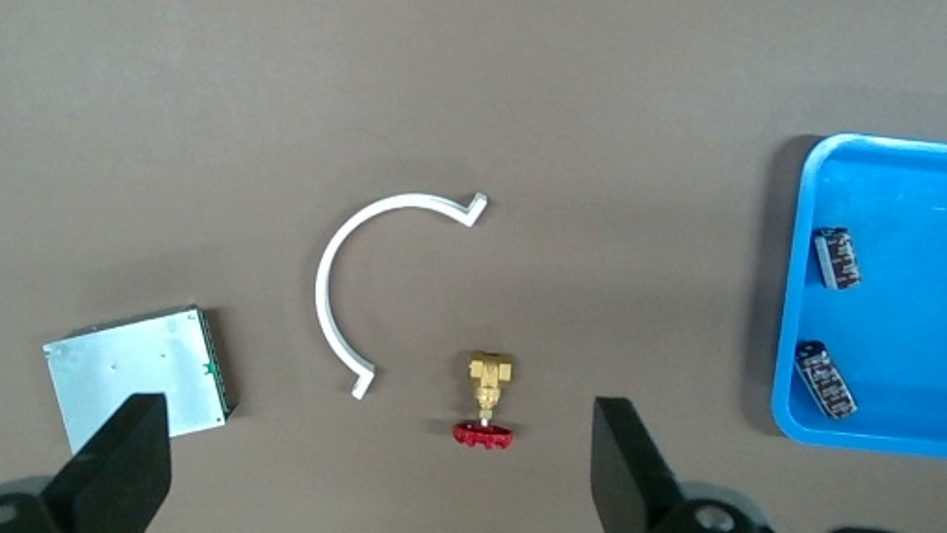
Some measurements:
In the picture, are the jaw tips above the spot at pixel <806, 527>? Yes.
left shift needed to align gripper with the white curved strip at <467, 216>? No
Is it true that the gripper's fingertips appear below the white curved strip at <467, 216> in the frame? Yes.
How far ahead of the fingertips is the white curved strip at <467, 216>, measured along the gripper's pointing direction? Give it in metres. Estimated 0.427 metres.
